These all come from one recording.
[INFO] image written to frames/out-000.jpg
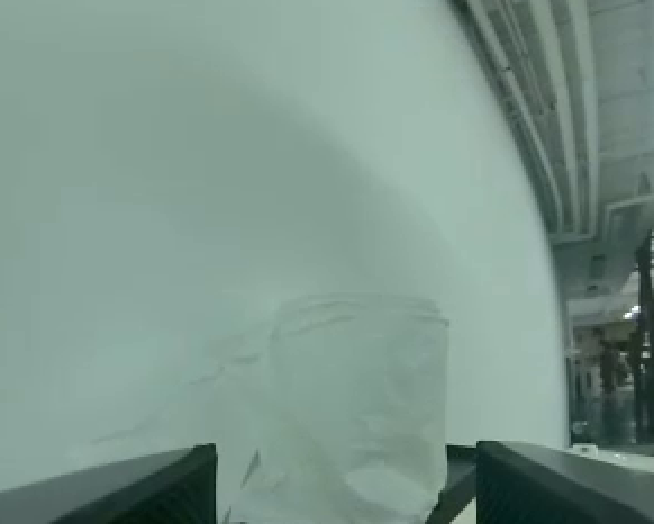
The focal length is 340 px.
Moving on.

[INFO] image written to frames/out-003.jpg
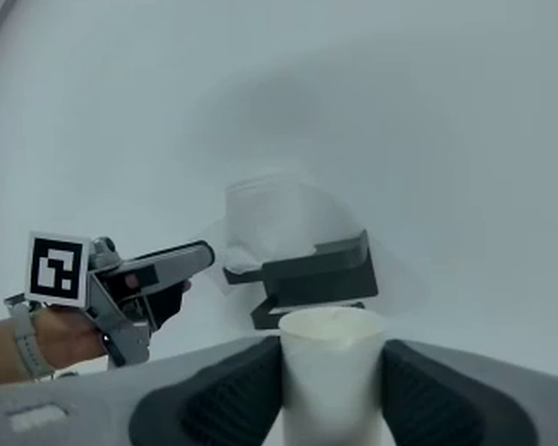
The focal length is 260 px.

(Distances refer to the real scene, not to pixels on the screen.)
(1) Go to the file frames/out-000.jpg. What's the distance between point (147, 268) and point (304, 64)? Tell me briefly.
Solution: ~8.9 in
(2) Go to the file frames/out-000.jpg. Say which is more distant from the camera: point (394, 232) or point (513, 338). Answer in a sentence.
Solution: Point (513, 338) is deeper.
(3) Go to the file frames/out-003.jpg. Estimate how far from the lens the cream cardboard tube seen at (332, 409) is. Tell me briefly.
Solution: 3.7 in, roughly.
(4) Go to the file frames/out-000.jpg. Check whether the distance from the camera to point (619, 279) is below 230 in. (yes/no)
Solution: yes
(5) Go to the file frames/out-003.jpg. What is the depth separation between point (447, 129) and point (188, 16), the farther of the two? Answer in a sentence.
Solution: My estimate is 4.5 in.
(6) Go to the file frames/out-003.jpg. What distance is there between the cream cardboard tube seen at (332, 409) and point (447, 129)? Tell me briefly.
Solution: Roughly 12.6 in in a straight line.
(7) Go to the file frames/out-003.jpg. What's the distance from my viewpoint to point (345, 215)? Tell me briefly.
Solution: 13.2 in or so.
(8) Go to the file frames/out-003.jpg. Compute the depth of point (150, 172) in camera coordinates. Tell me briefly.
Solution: Roughly 17.8 in.
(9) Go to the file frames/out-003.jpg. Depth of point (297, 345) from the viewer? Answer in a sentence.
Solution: It's about 3.8 in away.
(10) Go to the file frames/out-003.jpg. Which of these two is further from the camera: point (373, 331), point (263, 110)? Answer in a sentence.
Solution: Point (263, 110) sits farther back.
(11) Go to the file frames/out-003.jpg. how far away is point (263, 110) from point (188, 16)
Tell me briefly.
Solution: Around 9.8 in.
